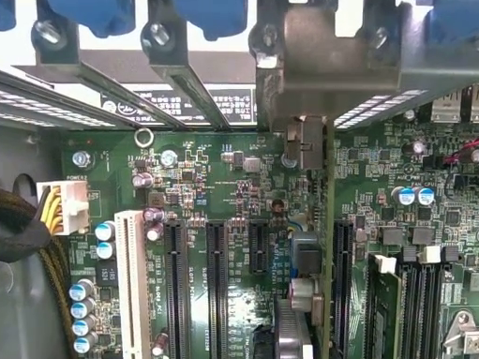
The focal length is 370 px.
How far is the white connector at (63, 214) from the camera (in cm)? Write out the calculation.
Physical size ≈ 2.3 cm
Opposite edges: (61, 181), (65, 235)
Size in pixels = √((65 - 61)² + (235 - 181)²) = 54 px
Depth = focal length · physical size / size in pixels = 370 · 2.3 / 54 = 15.8 cm
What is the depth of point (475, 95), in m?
0.161
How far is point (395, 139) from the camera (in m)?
0.179
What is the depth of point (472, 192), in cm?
18.4
